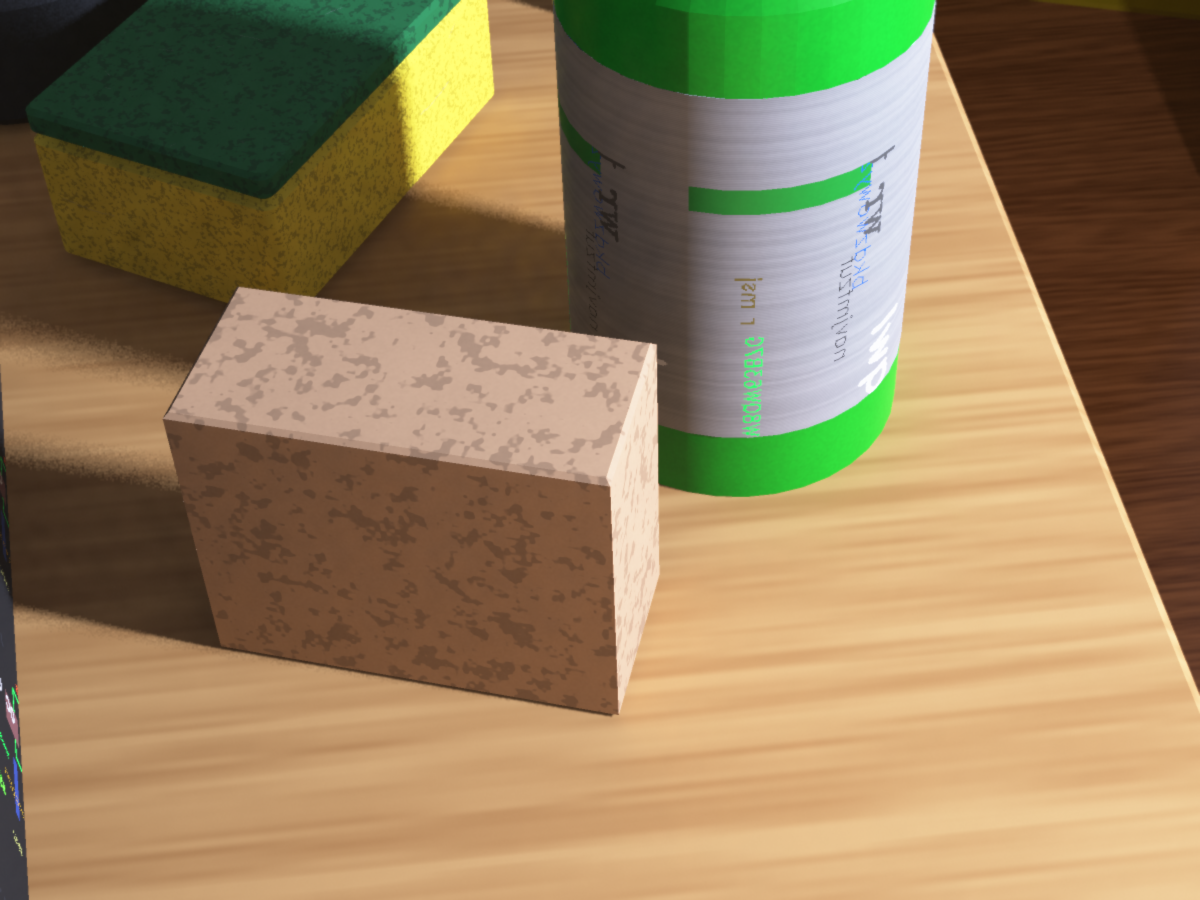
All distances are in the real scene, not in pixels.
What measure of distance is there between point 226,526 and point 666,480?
0.278ft

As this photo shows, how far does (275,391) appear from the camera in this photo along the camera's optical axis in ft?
0.975

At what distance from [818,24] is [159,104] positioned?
0.151m

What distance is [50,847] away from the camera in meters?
0.306

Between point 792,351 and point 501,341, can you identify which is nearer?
point 501,341

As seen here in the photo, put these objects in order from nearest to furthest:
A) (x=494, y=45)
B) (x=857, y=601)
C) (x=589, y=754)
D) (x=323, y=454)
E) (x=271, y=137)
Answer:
(x=323, y=454) < (x=589, y=754) < (x=857, y=601) < (x=271, y=137) < (x=494, y=45)

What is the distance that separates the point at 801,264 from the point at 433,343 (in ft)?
0.201

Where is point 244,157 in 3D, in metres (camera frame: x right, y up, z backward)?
(-0.066, 0.055, -0.369)

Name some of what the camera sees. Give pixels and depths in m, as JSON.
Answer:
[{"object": "box", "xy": [424, 494], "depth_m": 0.293}]

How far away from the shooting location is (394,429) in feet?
0.954

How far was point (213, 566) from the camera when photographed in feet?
1.042

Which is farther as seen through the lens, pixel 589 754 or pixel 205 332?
pixel 205 332

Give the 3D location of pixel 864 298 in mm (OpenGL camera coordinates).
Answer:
(44, 25, -331)

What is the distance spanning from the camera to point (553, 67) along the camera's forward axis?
45.2 centimetres

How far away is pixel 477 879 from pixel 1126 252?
5.452 feet

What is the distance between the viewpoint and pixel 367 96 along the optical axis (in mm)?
390

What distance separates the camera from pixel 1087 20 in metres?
2.138

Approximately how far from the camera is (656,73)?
0.968ft
